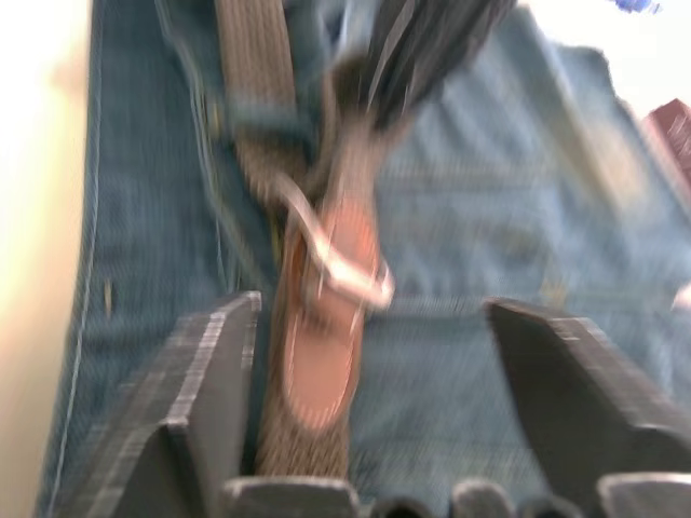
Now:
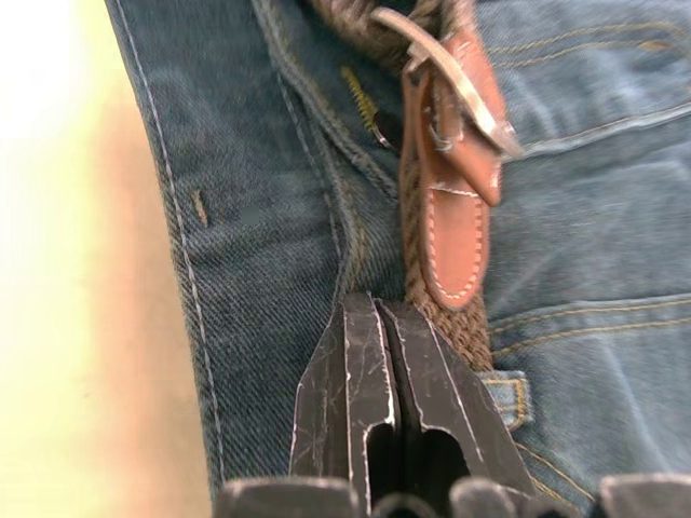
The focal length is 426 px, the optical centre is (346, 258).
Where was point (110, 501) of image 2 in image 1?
out of view
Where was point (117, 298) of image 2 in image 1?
out of view
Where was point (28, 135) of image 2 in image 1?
out of view
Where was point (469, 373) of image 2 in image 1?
on the gripper
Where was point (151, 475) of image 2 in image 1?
out of view
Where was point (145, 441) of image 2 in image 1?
out of view
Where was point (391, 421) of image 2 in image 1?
out of view
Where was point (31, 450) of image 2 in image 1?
out of view
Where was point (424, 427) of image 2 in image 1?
out of view
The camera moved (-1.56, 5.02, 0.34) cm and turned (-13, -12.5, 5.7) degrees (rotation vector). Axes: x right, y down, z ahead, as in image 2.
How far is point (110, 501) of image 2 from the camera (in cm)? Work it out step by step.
In image 1: out of view, so can't triangulate
Depth: about 8.0 cm
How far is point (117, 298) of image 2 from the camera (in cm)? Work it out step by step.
In image 1: out of view, so can't triangulate
Depth: about 9.0 cm
